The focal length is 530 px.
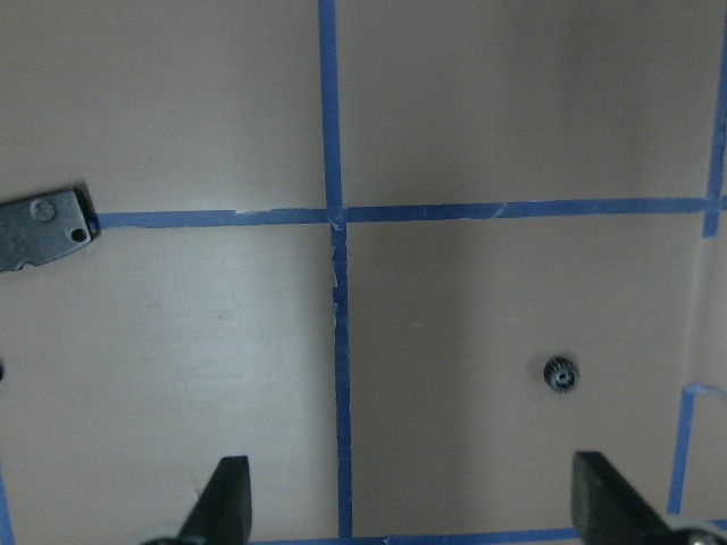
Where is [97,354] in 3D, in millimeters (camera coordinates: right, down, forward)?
(-178, 53, 347)

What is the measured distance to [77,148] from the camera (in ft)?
1.044

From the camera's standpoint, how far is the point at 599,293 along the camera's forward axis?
1.147 feet

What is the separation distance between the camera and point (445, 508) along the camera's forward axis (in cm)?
38.1

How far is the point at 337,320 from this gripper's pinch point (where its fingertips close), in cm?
19.2

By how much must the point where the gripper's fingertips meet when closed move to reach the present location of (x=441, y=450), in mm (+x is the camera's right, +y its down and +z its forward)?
(40, 66, 211)

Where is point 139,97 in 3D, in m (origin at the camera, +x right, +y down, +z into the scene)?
(-0.135, -0.106, 0.313)

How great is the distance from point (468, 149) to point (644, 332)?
0.174 metres

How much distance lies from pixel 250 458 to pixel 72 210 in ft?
0.653

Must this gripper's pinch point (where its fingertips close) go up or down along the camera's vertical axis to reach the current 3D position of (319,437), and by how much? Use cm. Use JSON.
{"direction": "down", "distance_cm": 5.6}

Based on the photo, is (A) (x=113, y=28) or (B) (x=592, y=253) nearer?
(A) (x=113, y=28)

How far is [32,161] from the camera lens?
0.319m

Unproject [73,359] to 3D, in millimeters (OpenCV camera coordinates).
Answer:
(-194, 56, 348)

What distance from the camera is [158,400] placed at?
1.167 ft

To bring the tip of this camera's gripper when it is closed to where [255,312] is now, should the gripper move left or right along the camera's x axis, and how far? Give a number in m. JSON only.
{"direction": "left", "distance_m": 0.085}

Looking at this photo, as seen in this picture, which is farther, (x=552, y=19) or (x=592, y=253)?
(x=592, y=253)

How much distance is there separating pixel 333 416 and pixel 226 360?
0.269 feet

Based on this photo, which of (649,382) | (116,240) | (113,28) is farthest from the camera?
(649,382)

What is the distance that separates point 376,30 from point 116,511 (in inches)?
14.48

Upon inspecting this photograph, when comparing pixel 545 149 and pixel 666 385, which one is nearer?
pixel 545 149

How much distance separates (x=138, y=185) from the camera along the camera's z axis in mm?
324

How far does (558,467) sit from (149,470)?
0.948 ft

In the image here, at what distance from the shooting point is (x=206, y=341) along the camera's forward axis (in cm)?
34.8

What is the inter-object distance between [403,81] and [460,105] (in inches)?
1.47

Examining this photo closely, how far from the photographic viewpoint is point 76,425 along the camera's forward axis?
358 millimetres

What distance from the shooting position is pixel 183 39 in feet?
1.008

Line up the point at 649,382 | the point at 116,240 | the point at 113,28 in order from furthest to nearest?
the point at 649,382
the point at 116,240
the point at 113,28
